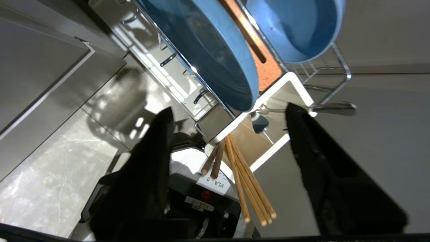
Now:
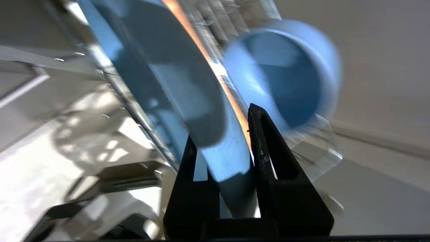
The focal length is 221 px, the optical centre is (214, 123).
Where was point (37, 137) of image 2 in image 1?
[73, 123]
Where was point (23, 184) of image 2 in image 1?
[69, 167]
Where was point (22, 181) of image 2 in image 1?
[67, 164]
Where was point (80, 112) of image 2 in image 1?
[105, 95]
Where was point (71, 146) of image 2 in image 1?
[103, 128]
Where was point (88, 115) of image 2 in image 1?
[114, 97]
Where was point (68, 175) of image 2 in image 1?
[106, 155]
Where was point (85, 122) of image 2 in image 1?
[111, 105]
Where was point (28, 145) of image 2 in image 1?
[67, 132]
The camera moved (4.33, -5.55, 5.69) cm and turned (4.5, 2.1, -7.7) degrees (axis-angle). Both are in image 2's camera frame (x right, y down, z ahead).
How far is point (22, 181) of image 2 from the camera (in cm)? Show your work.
Match in image 1: (67, 164)
Lens distortion: small
With the camera's turn undone = (67, 164) rotated by (-4.5, -2.1, 7.7) degrees = (47, 162)
Disparity in x = 47 - 22 = 25 px
Pixels from centre = 47 - 214 = -167 px
Depth = (focal length * move right - pixels from centre * move ahead) / disparity = (221 * 4.33 - (-167) * 5.69) / 25 = (956.93 - (-950.23)) / 25 = 1907.16 / 25 = 76.3 cm
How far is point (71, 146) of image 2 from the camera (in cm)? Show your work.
Match in image 1: (103, 128)
Lens distortion: small
With the camera's turn undone = (103, 128) rotated by (-4.5, -2.1, 7.7) degrees = (92, 130)
Disparity in x = 92 - 71 = 21 px
Pixels from centre = 92 - 214 = -122 px
Depth = (focal length * move right - pixels from centre * move ahead) / disparity = (221 * 4.33 - (-122) * 5.69) / 21 = (956.93 - (-694.18)) / 21 = 1651.11 / 21 = 78.6 cm
